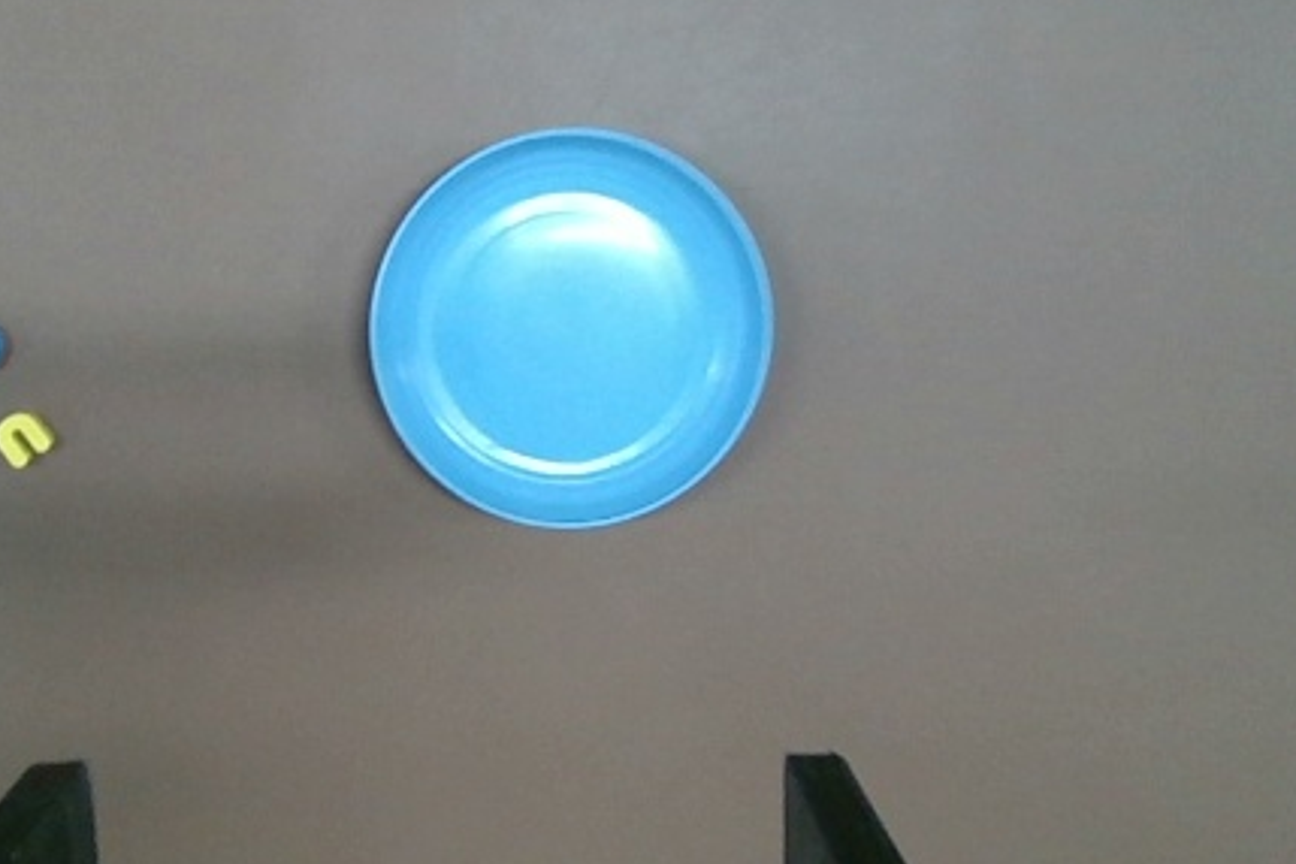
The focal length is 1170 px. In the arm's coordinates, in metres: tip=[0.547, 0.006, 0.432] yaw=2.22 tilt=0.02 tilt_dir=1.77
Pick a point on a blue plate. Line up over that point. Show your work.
Blue plate: at (569, 297)
Spot straight below the gripper: (471, 359)
Error right in the image ~ 0.050 m
Error up in the image ~ 0.031 m
Image right, in the arm's axes = (cos(yaw), sin(yaw)) = (cos(2.22), sin(2.22)) = (-0.605, 0.797)
Image up, in the arm's axes = (-sin(yaw), cos(yaw)) = (-0.797, -0.605)
Move = error right * image right + error up * image up = 0.050 * (-0.605, 0.797) + 0.031 * (-0.797, -0.605) = (-0.055, 0.021) m
Target = tip + move = (0.547, 0.006) + (-0.055, 0.021) = (0.492, 0.027) m
Distance to move = sqrt((-0.055)**2 + 0.021**2) = 0.059 m
Lined up already (within 0.02 m)? 0.059 >= 0.02, so no
